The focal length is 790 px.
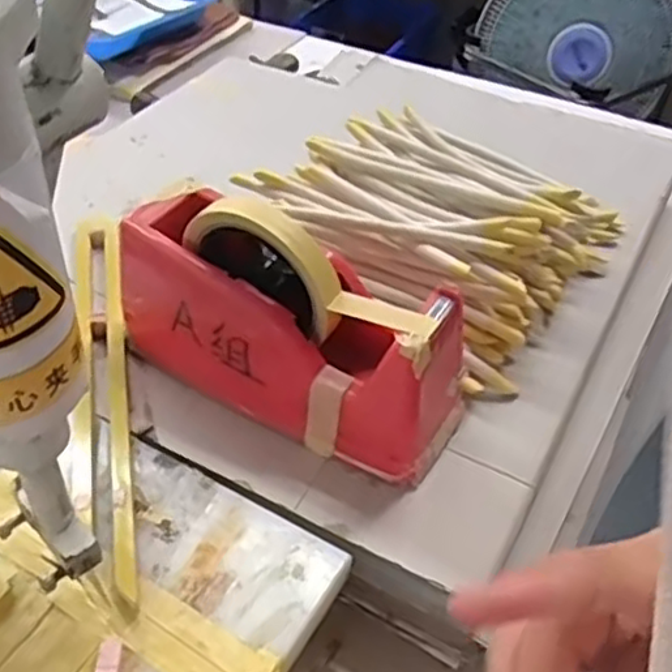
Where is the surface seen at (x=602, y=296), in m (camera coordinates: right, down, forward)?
(0.183, -0.027, 0.552)

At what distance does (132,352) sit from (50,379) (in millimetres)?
228

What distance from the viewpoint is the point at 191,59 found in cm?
90.1

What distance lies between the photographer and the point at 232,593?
1.241 ft

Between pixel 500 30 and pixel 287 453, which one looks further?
pixel 500 30

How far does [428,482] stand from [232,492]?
0.345ft

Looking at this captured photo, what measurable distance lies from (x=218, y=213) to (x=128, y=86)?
49.4 cm

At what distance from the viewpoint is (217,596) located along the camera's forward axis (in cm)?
37.6

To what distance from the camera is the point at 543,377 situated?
494 millimetres

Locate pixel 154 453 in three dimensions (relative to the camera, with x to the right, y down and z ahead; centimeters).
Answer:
(-10.0, 6.5, 43.3)

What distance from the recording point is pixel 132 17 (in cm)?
90.7

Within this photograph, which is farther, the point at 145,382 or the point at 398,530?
the point at 145,382

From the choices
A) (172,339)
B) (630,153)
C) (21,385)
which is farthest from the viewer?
(630,153)

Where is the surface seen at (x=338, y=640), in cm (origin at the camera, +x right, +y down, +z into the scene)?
(0.1, 16.4, 42.9)

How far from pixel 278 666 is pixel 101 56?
2.260ft

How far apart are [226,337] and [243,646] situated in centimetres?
15.5

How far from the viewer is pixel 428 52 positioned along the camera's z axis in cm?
222.9

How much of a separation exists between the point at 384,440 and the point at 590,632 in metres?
0.164

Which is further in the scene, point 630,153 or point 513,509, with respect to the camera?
point 630,153

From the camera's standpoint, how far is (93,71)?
0.986 feet

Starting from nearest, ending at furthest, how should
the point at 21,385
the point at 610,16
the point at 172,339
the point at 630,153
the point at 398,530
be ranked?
the point at 21,385 → the point at 398,530 → the point at 172,339 → the point at 630,153 → the point at 610,16

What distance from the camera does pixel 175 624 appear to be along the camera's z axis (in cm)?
36.5

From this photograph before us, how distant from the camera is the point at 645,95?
5.418 feet
